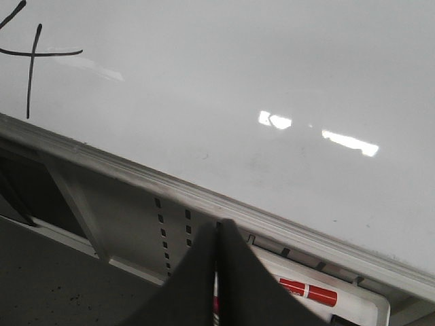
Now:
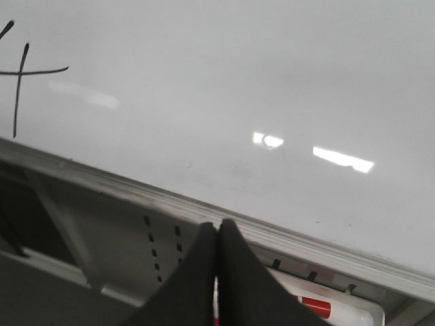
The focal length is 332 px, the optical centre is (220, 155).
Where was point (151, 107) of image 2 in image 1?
[168, 94]
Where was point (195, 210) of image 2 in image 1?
[209, 201]
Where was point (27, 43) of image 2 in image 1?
[40, 24]
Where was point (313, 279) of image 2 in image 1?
[321, 269]
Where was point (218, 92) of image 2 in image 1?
[239, 82]
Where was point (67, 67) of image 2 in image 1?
[82, 50]
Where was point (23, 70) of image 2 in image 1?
[36, 52]
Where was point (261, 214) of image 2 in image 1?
[276, 209]
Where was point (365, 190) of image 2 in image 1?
[385, 191]
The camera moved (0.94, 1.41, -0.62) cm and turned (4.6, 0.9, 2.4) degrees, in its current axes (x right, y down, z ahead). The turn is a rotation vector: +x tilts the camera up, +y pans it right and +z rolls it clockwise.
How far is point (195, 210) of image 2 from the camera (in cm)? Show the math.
Same point in image 1: (209, 201)
Lens distortion: small
With the camera's turn undone = (209, 201) rotated by (-4.6, -0.9, -2.4) degrees = (206, 229)
Shift in y = 229 − 210 = 19 px
Pixels from centre = 229 − 155 = 74 px
Depth = (focal length × move down − pixels from centre × move ahead) ÷ shift = (332 × 1.41 − 74 × (-0.62)) ÷ 19 = (468.12 − (-45.88)) ÷ 19 = 514 ÷ 19 = 27.1 cm
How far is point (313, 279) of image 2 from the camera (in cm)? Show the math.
Same point in image 1: (321, 269)
Lens distortion: small
With the camera's turn undone = (321, 269) rotated by (-4.6, -0.9, -2.4) degrees = (324, 295)
Shift in y = 295 − 279 = 16 px
Pixels from centre = 295 − 155 = 140 px
Depth = (focal length × move down − pixels from centre × move ahead) ÷ shift = (332 × 1.41 − 140 × (-0.62)) ÷ 16 = (468.12 − (-86.8)) ÷ 16 = 554.92 ÷ 16 = 34.7 cm
